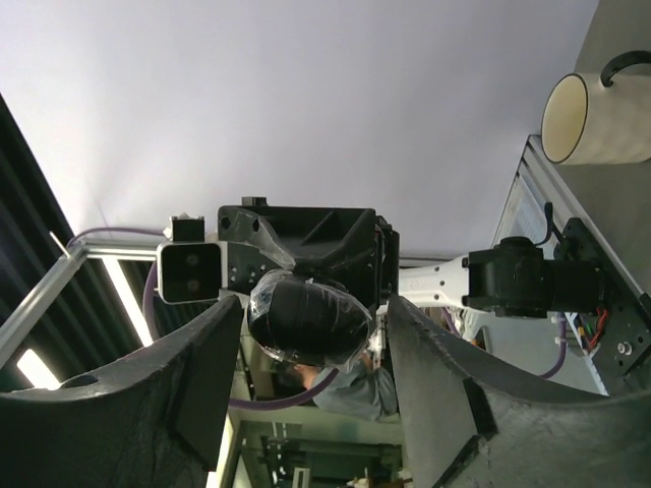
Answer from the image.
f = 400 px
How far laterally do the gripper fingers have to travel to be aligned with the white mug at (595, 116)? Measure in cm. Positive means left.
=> -25.3
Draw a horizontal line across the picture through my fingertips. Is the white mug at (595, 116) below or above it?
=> above
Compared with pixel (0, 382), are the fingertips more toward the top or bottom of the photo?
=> top
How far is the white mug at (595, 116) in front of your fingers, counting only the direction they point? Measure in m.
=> 0.244
